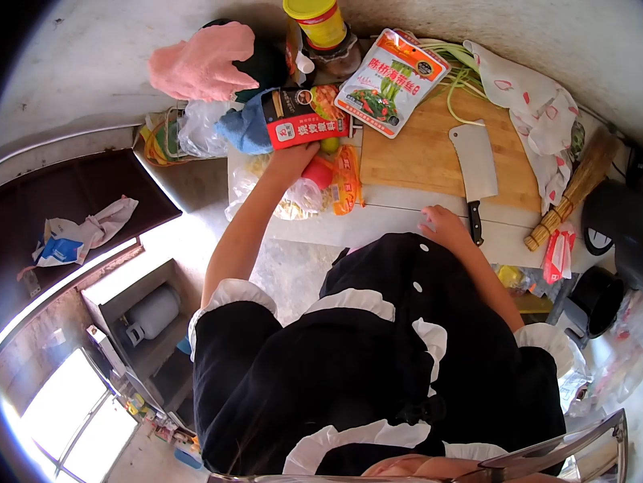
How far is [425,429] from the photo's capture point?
0.416 ft

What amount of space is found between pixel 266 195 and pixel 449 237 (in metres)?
0.338

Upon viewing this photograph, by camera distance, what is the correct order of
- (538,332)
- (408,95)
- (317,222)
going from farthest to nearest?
(317,222)
(408,95)
(538,332)

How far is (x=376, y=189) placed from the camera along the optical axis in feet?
1.748

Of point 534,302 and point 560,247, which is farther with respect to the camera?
point 534,302

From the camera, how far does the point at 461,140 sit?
0.436m

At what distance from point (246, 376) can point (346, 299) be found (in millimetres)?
128

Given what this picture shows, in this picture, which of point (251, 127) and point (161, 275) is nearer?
point (251, 127)

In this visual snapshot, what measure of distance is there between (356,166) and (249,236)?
0.909 feet

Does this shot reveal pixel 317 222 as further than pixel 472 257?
Yes

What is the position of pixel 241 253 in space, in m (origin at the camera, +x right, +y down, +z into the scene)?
(-0.128, 0.018, 0.377)

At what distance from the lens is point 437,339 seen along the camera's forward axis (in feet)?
0.593

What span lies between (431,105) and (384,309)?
43.9 cm

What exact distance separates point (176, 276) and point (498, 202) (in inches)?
93.42

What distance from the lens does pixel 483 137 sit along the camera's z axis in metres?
0.421

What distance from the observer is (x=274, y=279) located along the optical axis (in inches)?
67.59

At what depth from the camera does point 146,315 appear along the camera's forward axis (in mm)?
1663

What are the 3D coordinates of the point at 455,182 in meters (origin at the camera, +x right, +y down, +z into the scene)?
(0.293, -0.133, 0.479)

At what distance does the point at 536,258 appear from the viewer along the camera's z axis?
1.666 ft

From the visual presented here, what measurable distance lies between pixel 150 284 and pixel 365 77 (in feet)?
7.045

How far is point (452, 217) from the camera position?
0.438 meters

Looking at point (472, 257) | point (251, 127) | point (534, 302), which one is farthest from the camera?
point (534, 302)

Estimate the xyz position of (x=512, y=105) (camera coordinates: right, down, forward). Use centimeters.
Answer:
(39.4, -29.6, 34.5)
